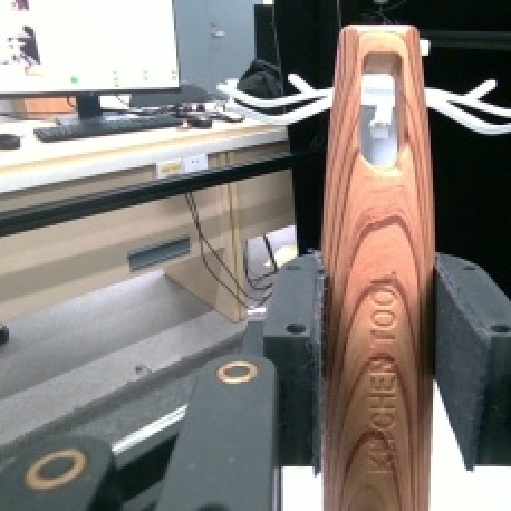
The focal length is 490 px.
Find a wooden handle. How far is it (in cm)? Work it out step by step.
Location: (380, 199)
Endpoints: (331, 281), (431, 281)
Size in the image = 431 - 331 = 100 px
Physical size ~ 2.1 cm
Depth = focal length * physical size / size in the image = 490 * 2.1 / 100 = 10.3 cm
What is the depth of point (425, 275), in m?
0.099
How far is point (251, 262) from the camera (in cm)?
190.5
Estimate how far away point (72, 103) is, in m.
1.628
